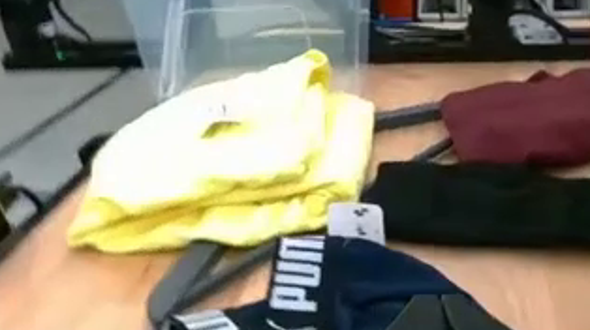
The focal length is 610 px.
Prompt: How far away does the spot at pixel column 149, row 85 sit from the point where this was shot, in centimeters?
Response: 65.9

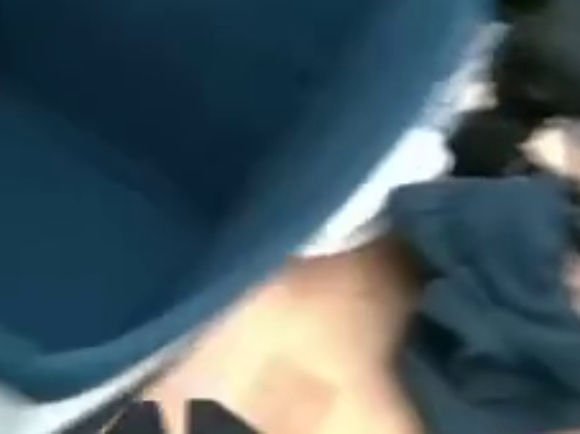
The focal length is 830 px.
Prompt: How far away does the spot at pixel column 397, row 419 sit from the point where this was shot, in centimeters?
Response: 53.4

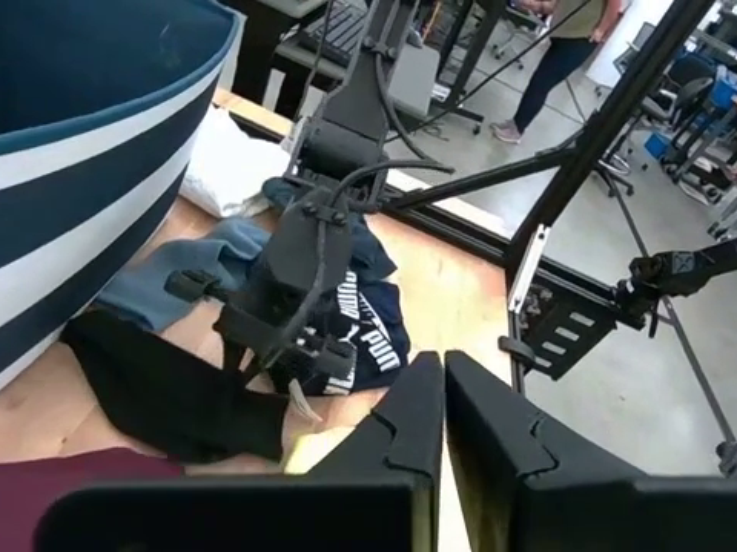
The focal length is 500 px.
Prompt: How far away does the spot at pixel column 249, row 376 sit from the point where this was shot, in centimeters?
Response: 49.3

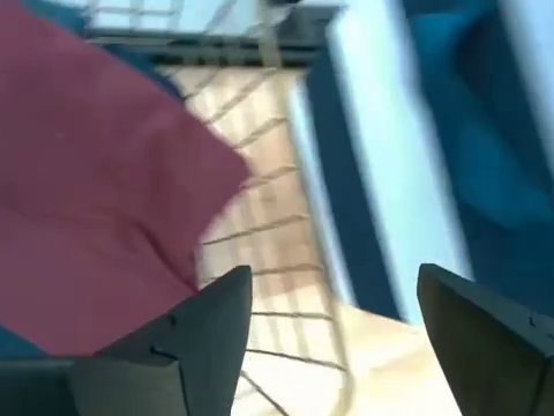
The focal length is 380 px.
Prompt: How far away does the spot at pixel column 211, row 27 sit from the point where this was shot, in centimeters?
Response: 32.5

